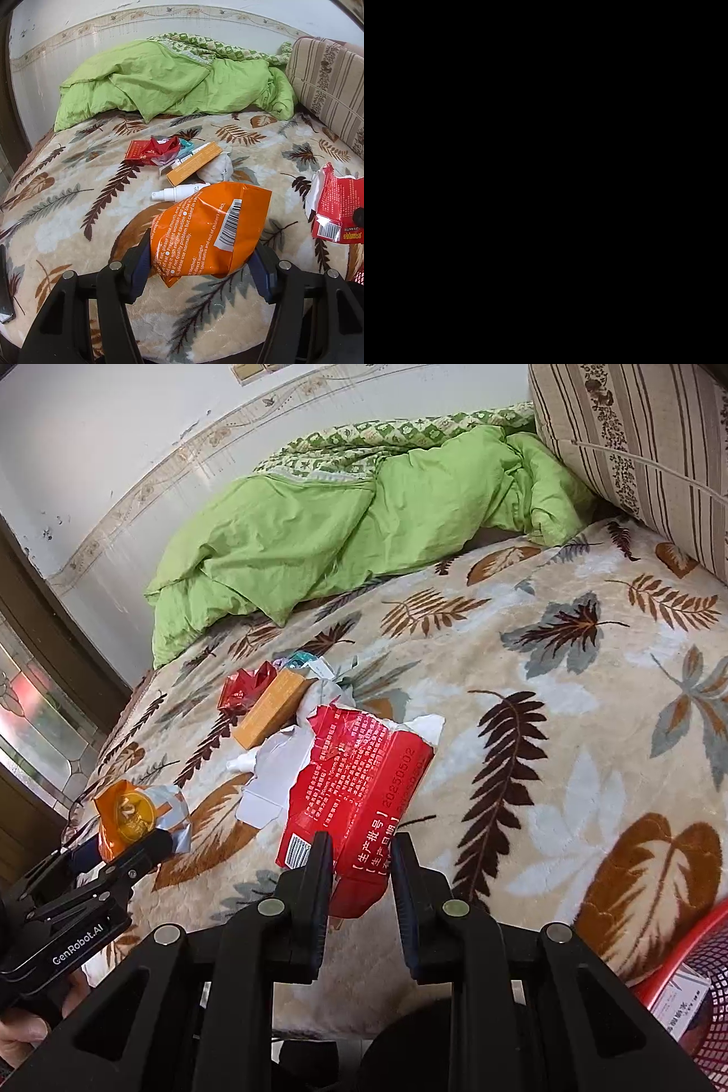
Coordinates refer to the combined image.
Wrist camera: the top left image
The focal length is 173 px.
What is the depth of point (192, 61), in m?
0.56
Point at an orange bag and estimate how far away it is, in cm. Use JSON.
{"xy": [209, 229], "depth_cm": 8.9}
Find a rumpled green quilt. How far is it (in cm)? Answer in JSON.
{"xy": [158, 80], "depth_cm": 51.4}
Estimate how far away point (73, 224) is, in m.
0.23
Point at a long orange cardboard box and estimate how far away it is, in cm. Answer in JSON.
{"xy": [194, 163], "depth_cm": 28.3}
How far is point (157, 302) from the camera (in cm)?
16.5
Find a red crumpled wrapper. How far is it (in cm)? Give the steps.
Position in the image: (161, 149)
Edge pixels: (151, 136), (153, 165)
Size in the image = sqrt((153 - 151)^2 + (165 - 136)^2) = 29 px
Physical size: about 6.1 cm
Depth = focal length * physical size / size in the image = 173 * 6.1 / 29 = 36.4 cm
